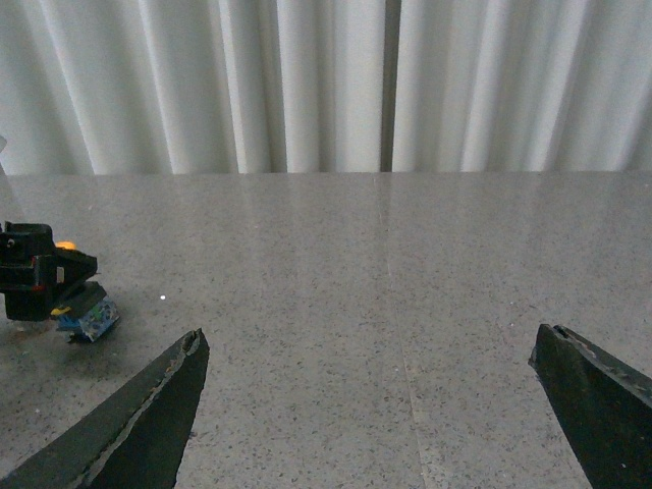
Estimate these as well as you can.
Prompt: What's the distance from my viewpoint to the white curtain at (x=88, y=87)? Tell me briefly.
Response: Roughly 64.0 centimeters from the viewpoint.

